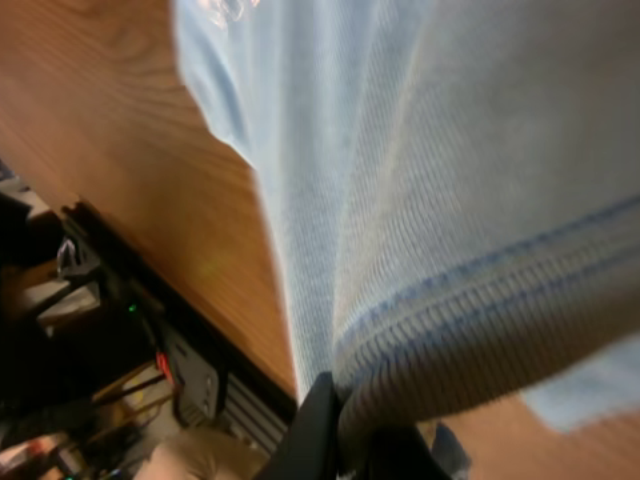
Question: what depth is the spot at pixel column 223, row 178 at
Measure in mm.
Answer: 286 millimeters

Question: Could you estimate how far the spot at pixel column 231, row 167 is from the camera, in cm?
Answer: 27.7 centimeters

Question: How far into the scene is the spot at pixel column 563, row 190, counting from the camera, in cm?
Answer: 11.8 centimeters

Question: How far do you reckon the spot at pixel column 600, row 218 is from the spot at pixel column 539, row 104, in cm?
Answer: 3.6 centimeters

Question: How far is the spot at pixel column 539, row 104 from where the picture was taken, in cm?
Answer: 11.5 centimeters

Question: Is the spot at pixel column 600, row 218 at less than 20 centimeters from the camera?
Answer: yes

